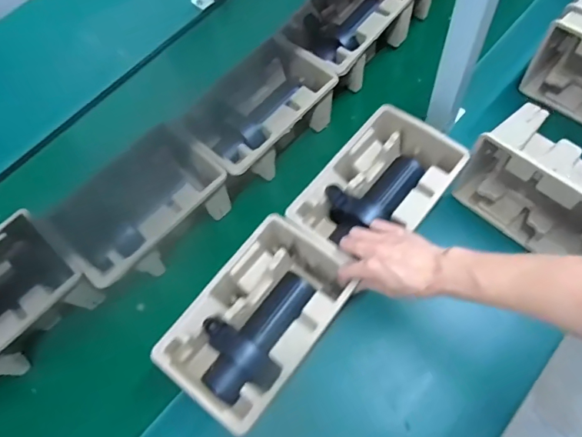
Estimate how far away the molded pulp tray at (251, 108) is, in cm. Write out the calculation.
Edge pixels: (217, 161), (317, 65)
True size ≈ 22.4 cm
Size in the image = √((317 - 217)² + (161 - 65)²) = 139 px
Focal length ≈ 440 px
Distance from the camera = focal length × true size / size in the image = 440 × 22.4 / 139 = 70.9 cm
